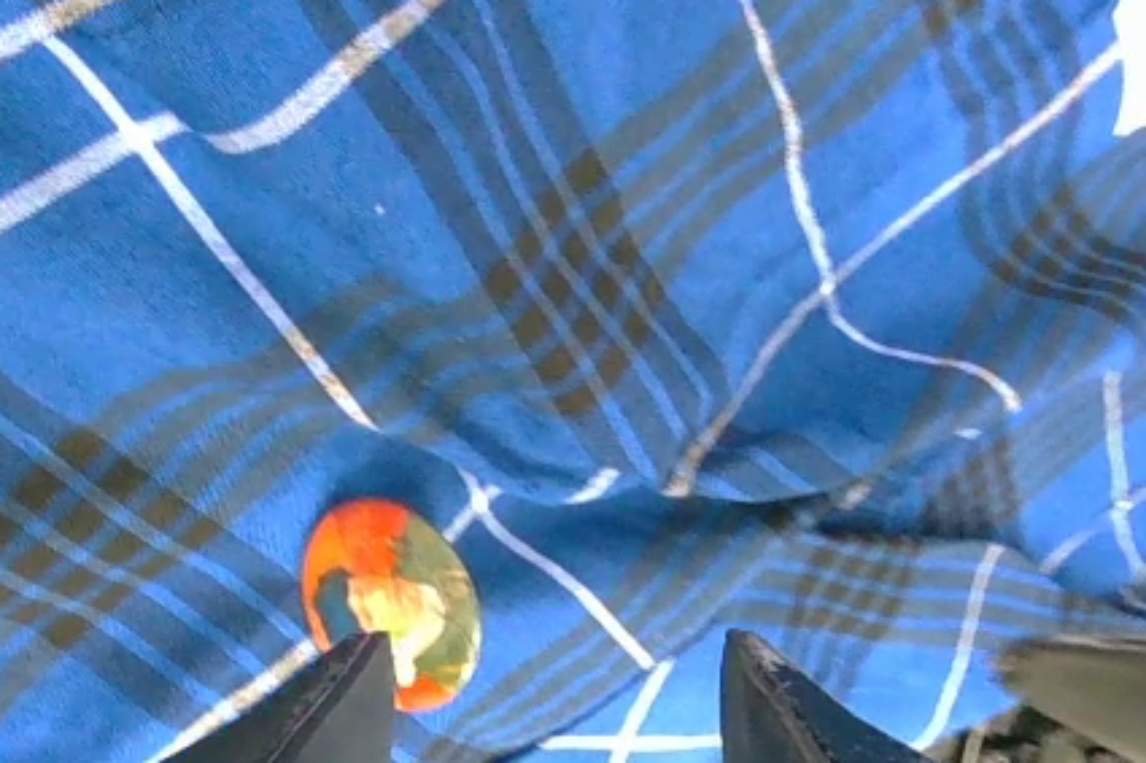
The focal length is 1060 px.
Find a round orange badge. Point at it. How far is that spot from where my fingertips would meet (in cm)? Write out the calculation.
Where the fingertips would meet: pixel (551, 657), depth ≈ 14.9 cm
Round orange badge: pixel (378, 572), depth ≈ 20.5 cm
Ahead = object depth − fingertip depth = 20.5 − 14.9 = 5.6 cm
Right of the fingertips ≈ -3.3 cm
Down from the fingertips ≈ -0.9 cm
Straight-line distance = √(ahead² + right² + down²) = √(5.6² + (-3.3)² + (-0.9)²) = 6.6 cm
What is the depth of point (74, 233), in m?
0.16
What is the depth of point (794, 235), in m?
0.22
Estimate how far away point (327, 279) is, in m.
0.18
